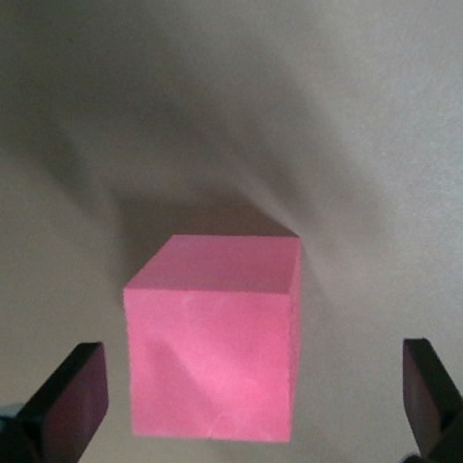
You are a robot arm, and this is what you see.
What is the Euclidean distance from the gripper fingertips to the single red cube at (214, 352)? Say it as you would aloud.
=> One inch.
